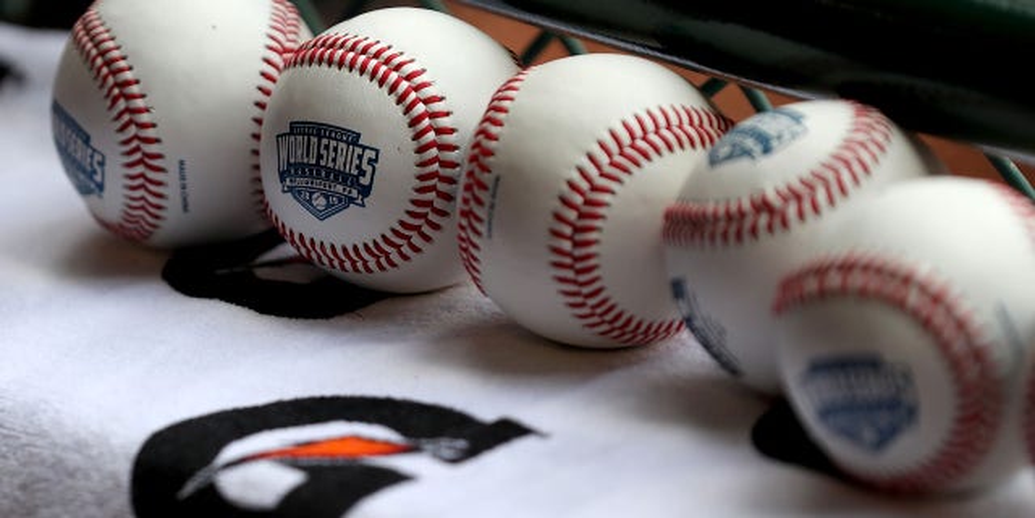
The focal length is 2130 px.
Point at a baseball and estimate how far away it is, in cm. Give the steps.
Location: (773, 216)
Endpoints: (689, 329), (857, 106)
Size in the image = √((857 - 689)² + (329 - 106)²) = 279 px
Physical size ≈ 7.0 cm
Depth = focal length · physical size / size in the image = 2130 · 7.0 / 279 = 53.4 cm
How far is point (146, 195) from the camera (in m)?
0.649
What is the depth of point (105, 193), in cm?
65.5
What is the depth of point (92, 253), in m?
0.693
